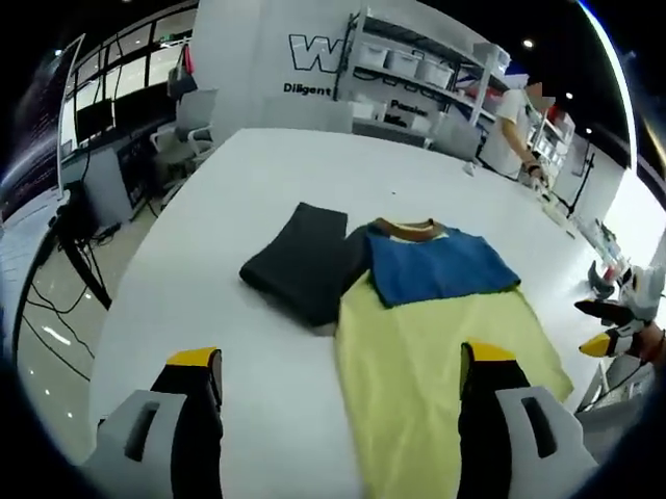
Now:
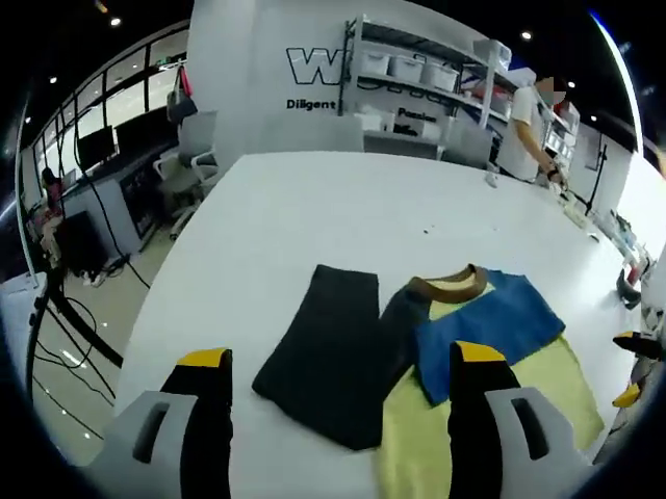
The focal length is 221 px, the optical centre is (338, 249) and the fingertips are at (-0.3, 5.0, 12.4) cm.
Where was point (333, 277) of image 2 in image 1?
[311, 211]
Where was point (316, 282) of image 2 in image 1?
[298, 212]
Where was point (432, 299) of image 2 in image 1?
[391, 234]
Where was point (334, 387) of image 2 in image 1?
[303, 274]
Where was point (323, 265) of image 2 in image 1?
[304, 203]
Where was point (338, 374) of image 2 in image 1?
[308, 266]
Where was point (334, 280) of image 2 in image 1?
[312, 213]
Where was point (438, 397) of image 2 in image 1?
[391, 300]
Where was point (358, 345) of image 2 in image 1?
[325, 252]
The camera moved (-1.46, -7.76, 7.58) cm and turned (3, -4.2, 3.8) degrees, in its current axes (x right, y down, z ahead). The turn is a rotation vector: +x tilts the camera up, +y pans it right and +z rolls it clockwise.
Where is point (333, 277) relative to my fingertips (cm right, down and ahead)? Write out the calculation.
Same point in image 1: (311, 211)
Lens distortion: small
Without the rotation = (311, 211) rotated by (-3, 4.2, -3.8) degrees = (325, 224)
Disparity in y = 224 - 277 = -53 px
Pixels from centre = 224 - 249 = -25 px
Depth = (focal length × move down - pixels from centre × move ahead) / disparity = (221 × (-7.76) - (-25) × 7.58) / (-53) = (-1714.96 - (-189.5)) / (-53) = -1525.46 / (-53) = 28.8 cm
Right of the camera = (x - centre x) × depth / focal length = (333 - 338) × 28.8 / 221 = -0.7 cm
Down from the camera = (y - centre y) × depth / focal length = (277 - 249) × 28.8 / 221 = 3.6 cm
Offset = (right, down, depth) - fingertips = (-0.7, 3.6, 28.8) - (-0.3, 5.0, 12.4) = (-0.4, -1.4, 16.4) cm
Is that point where the fingertips would close? no
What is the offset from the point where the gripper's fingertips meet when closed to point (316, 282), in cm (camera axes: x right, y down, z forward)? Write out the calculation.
Same point in image 1: (298, 212)
Lens distortion: small
Without the rotation = (298, 212) rotated by (-3, 4.2, -3.8) degrees = (313, 226)
Disparity in y = 226 - 282 = -56 px
Pixels from centre = 226 - 249 = -23 px
Depth = (focal length × move down - pixels from centre × move ahead) / disparity = (221 × (-7.76) - (-23) × 7.58) / (-56) = (-1714.96 - (-174.34)) / (-56) = -1540.62 / (-56) = 27.5 cm
Right of the camera = (x - centre x) × depth / focal length = (316 - 338) × 27.5 / 221 = -2.7 cm
Down from the camera = (y - centre y) × depth / focal length = (282 - 249) × 27.5 / 221 = 4.1 cm
Offset = (right, down, depth) - fingertips = (-2.7, 4.1, 27.5) - (-0.3, 5.0, 12.4) = (-2.4, -0.9, 15.1) cm
Is that point where the fingertips would close? no
